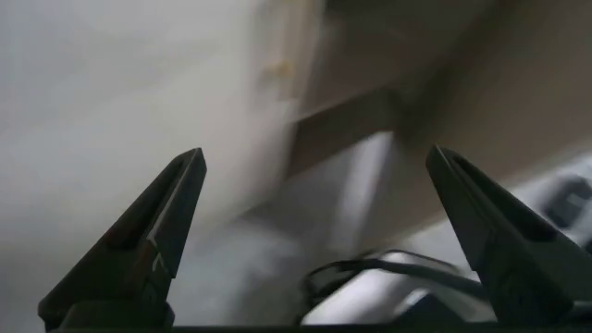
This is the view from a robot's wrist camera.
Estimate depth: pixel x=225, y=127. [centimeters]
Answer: approximately 37.2 centimetres
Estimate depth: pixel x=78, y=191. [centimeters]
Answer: approximately 31.9 centimetres
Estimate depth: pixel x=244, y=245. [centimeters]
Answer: approximately 80.5 centimetres
